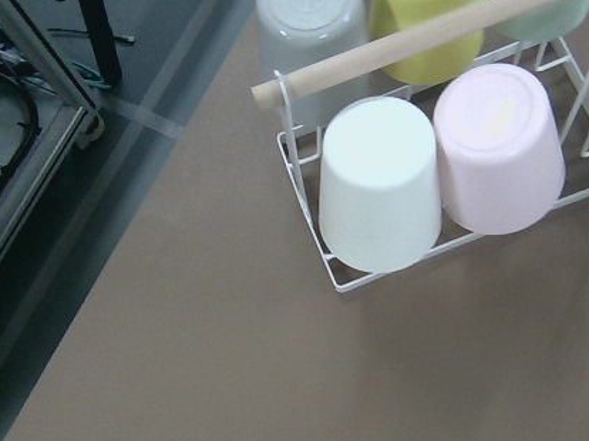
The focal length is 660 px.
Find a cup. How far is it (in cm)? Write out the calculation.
Location: (500, 150)
Edges: (489, 66), (509, 233)
Apparent size = sqrt((509 - 489)**2 + (233 - 66)**2) = 168 px
Actual size ~ 9.1 cm
Depth = focal length * actual size / apparent size = 660 * 9.1 / 168 = 35.8 cm
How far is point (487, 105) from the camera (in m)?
0.33
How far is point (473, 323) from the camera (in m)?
0.47
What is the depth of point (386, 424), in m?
0.46
